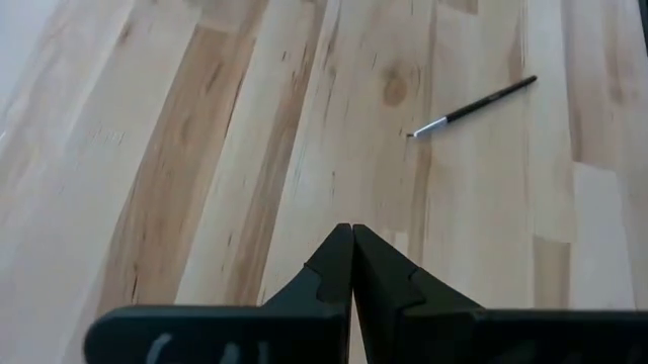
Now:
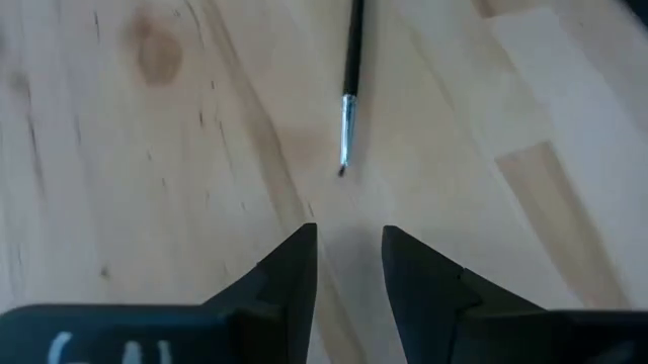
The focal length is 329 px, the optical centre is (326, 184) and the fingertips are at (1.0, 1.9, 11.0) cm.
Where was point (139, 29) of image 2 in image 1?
[390, 73]
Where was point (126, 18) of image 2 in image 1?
[386, 65]
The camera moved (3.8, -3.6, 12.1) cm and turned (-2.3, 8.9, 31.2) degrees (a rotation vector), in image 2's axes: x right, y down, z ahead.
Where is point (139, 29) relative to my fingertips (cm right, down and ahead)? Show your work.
Match in image 1: (390, 73)
Lens distortion: small
Without the rotation = (390, 73) rotated by (2.3, -8.9, -31.2) degrees = (270, 55)
Disparity in x = 270 − 139 = 131 px
Pixels from centre = 270 − 326 = -56 px
Depth = (focal length × move right − pixels from centre × move ahead) / disparity = (329 × 3.8 − (-56) × 12.1) / 131 = (1250.2 − (-677.6)) / 131 = 1927.8 / 131 = 14.7 cm
Right of the camera ≈ -8.5 cm
Down from the camera ≈ -7.0 cm
Offset = (right, down, depth) − fingertips = (-8.5, -7.0, 14.7) − (1.0, 1.9, 11.0) = (-9.5, -8.9, 3.7) cm
If I closed now, would that point be between the fingertips? no
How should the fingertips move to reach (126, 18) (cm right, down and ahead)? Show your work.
Match in image 1: (386, 65)
Lens distortion: small
Without the rotation = (386, 65) rotated by (2.3, -8.9, -31.2) degrees = (263, 50)
Disparity in x = 263 − 126 = 137 px
Pixels from centre = 263 − 326 = -63 px
Depth = (focal length × move right − pixels from centre × move ahead) / disparity = (329 × 3.8 − (-63) × 12.1) / 137 = (1250.2 − (-762.3)) / 137 = 2012.5 / 137 = 14.7 cm
Right of the camera ≈ -9.1 cm
Down from the camera ≈ -7.6 cm
Offset = (right, down, depth) − fingertips = (-9.1, -7.6, 14.7) − (1.0, 1.9, 11.0) = (-10.1, -9.5, 3.7) cm
If I closed now, would that point be between the fingertips? no
